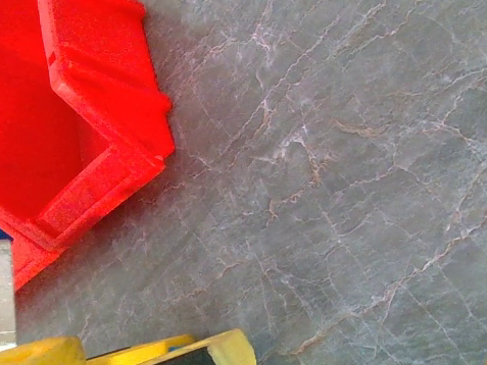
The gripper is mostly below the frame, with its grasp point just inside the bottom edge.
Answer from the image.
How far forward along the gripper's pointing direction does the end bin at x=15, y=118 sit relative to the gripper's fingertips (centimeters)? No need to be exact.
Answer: 23 cm
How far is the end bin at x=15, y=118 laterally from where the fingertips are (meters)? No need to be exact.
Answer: 0.20 m to the left
